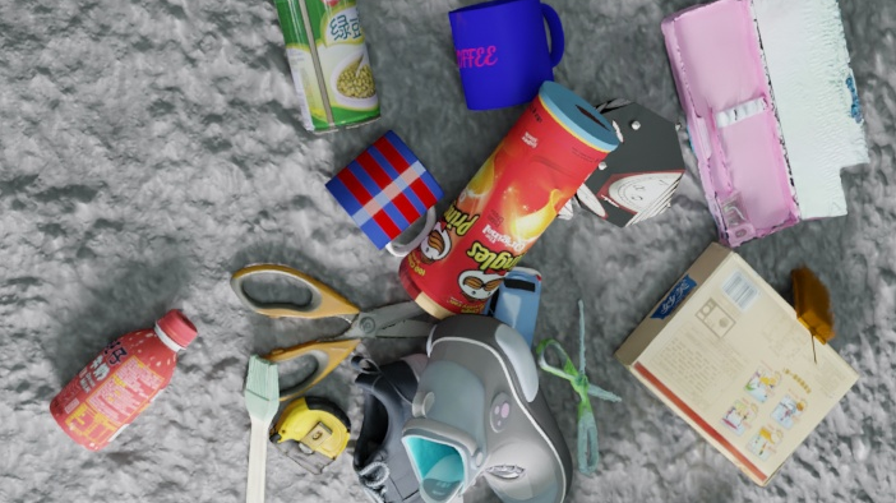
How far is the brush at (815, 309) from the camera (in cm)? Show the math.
Edges: (805, 265), (816, 340)
Real span across the line of sight ≈ 7.4 cm
Apparent span = √((816 - 805)² + (340 - 265)²) = 76 px
Focal length ≈ 1170 px
Depth = focal length · real span / apparent span = 1170 · 7.4 / 76 = 113.9 cm
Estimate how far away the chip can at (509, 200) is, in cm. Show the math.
Edges: (590, 104), (426, 312)
Real span across the line of sight ≈ 23.0 cm
Apparent span = √((590 - 426)² + (312 - 104)²) = 265 px
Depth = focal length · real span / apparent span = 1170 · 23.0 / 265 = 101.5 cm
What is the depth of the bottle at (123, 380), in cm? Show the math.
Edges: (185, 315), (67, 434)
Real span across the line of sight ≈ 14.7 cm
Apparent span = √((185 - 67)² + (434 - 315)²) = 168 px
Depth = focal length · real span / apparent span = 1170 · 14.7 / 168 = 102.4 cm
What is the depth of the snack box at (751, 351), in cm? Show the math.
Edges: (675, 281), (827, 414)
Real span across the line of sight ≈ 20.3 cm
Apparent span = √((827 - 675)² + (414 - 281)²) = 202 px
Depth = focal length · real span / apparent span = 1170 · 20.3 / 202 = 117.6 cm
